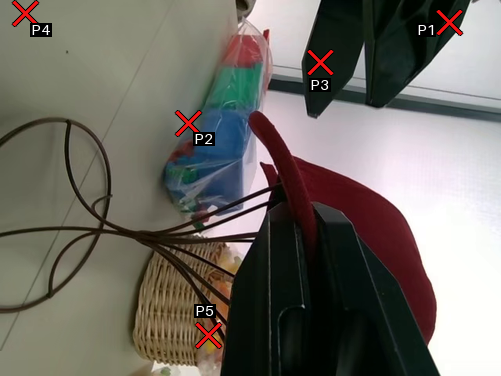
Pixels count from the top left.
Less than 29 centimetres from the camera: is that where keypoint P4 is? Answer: Yes
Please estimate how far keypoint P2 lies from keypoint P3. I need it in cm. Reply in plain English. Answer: Just about 29.1 centimetres.
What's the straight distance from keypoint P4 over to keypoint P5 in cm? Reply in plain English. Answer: Somewhere around 35.7 centimetres.
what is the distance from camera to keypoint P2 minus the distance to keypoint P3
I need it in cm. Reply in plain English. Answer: Roughly 26.7 centimetres.
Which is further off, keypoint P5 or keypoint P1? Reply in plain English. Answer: Keypoint P5 is deeper.
